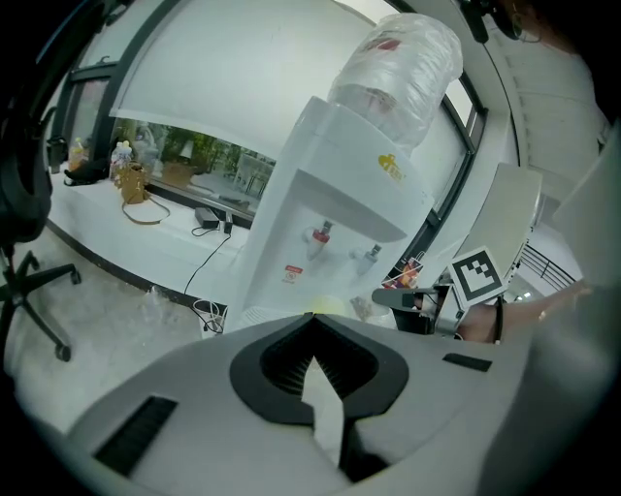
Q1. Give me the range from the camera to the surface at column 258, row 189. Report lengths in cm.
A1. Seen from the camera, the surface at column 258, row 189 lies at a depth of 87.7cm.

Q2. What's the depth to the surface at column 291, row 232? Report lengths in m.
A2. The surface at column 291, row 232 lies at roughly 0.246m from the camera.

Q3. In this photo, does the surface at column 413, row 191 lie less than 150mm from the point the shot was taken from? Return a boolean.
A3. False

